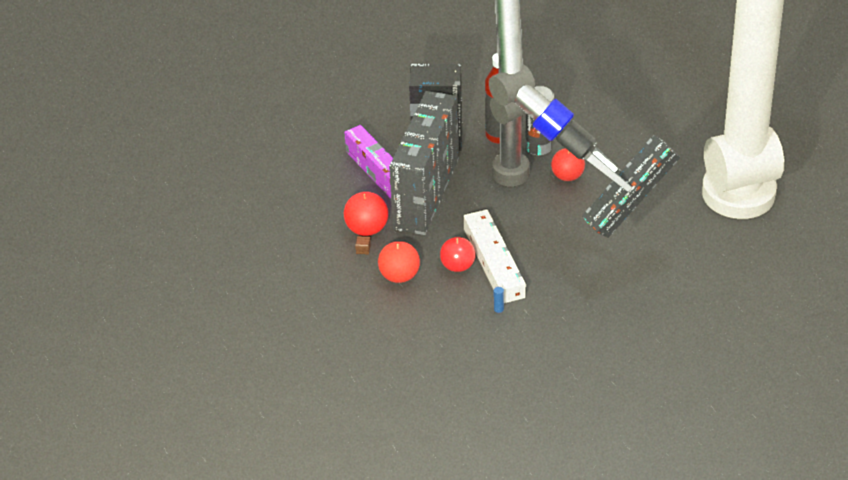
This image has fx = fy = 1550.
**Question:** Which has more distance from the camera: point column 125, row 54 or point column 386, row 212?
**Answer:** point column 125, row 54

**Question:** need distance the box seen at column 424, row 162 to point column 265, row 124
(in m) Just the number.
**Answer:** 0.47

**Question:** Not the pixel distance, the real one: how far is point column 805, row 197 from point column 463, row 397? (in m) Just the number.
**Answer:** 0.80

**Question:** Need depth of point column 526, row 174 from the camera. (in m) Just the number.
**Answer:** 2.93

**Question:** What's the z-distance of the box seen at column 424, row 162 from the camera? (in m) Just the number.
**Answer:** 2.76

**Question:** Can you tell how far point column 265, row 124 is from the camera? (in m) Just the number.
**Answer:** 3.09

